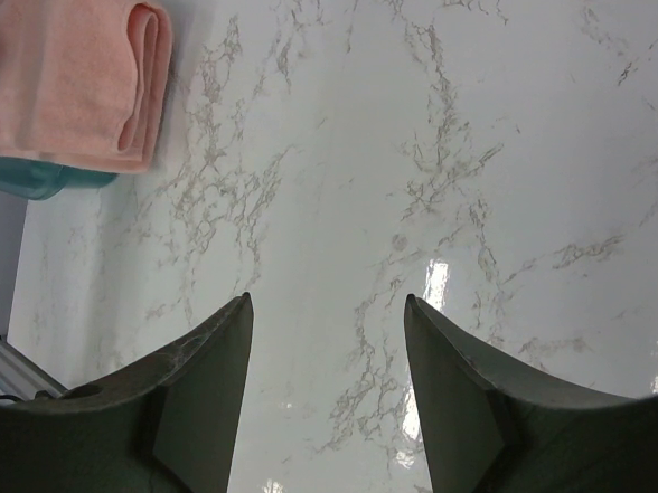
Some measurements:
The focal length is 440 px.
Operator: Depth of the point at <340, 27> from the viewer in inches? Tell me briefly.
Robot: Its depth is about 15 inches.
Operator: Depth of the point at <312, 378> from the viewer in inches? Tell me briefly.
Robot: Its depth is about 14 inches.
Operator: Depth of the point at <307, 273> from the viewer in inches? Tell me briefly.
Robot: Its depth is about 15 inches.
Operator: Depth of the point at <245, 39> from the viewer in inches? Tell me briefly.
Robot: Its depth is about 17 inches.
